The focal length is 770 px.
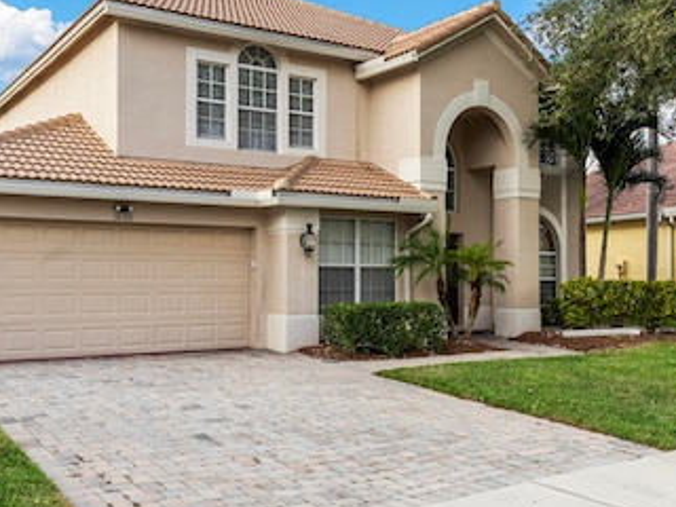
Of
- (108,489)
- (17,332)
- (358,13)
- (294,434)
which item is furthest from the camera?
(358,13)

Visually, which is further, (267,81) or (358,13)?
(358,13)

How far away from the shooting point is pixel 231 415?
8619mm

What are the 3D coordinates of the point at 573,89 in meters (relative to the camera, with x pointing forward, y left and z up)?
(16.09, -4.82, 3.37)

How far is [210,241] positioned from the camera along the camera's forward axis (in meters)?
14.6

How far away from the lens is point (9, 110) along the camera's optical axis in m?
21.2

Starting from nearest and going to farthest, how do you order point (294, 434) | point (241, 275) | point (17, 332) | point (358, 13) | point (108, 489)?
point (108, 489), point (294, 434), point (17, 332), point (241, 275), point (358, 13)

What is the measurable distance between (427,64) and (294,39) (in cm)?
278

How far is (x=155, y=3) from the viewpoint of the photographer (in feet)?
47.6

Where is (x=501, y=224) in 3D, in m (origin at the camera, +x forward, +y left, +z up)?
(17.59, -3.67, 0.64)

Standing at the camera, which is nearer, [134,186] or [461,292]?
[134,186]

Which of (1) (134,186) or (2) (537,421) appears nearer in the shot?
(2) (537,421)

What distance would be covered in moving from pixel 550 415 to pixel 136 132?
363 inches

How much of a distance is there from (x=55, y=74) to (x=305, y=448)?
13.3 metres

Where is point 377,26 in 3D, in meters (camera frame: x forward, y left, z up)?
(20.24, -0.99, 5.94)

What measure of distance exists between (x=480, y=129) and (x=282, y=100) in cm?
495

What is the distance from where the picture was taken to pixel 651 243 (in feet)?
69.3

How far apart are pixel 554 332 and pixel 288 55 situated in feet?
27.6

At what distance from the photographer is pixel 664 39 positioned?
497 inches

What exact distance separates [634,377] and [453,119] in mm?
7094

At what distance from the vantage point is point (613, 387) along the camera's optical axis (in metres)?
10.4

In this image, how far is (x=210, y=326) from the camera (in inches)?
572

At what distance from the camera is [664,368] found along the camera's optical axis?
39.8 ft
